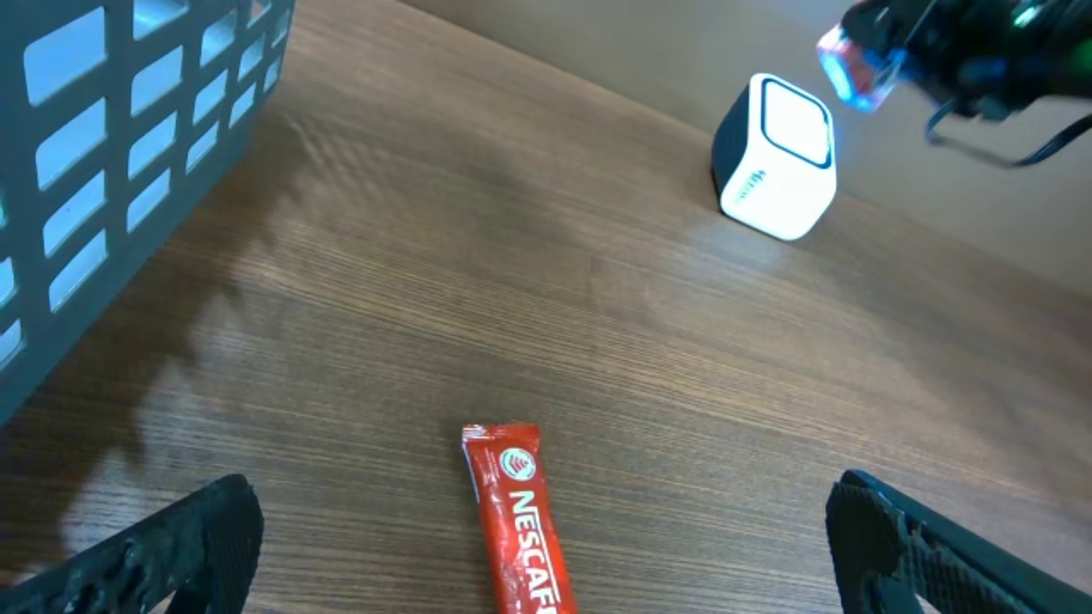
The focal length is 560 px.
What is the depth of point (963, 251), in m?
0.67
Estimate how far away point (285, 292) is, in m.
0.24
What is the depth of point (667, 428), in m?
0.28
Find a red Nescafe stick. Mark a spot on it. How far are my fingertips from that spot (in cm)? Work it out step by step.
Where the fingertips would meet: pixel (541, 504), depth ≈ 9.5 cm
Red Nescafe stick: pixel (533, 585), depth ≈ 18.8 cm
Ahead = object depth - fingertip depth = 18.8 - 9.5 = 9.3 cm
Right of the fingertips ≈ -0.4 cm
Down from the fingertips ≈ 6.1 cm
Total distance = √(ahead² + right² + down²) = √(9.3² + (-0.4)² + 6.1²) = 11.1 cm
